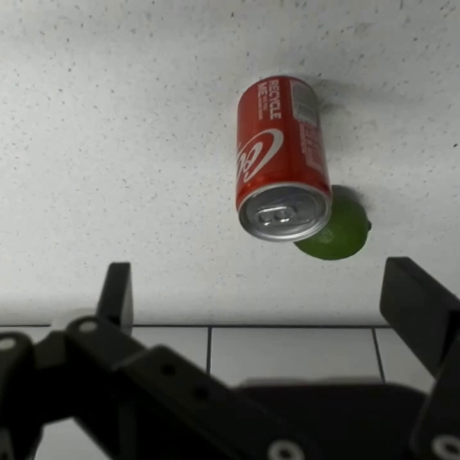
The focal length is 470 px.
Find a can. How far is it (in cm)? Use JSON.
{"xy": [282, 177], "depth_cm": 26.1}
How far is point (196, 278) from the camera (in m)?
0.54
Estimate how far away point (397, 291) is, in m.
0.15
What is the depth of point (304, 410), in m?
0.09
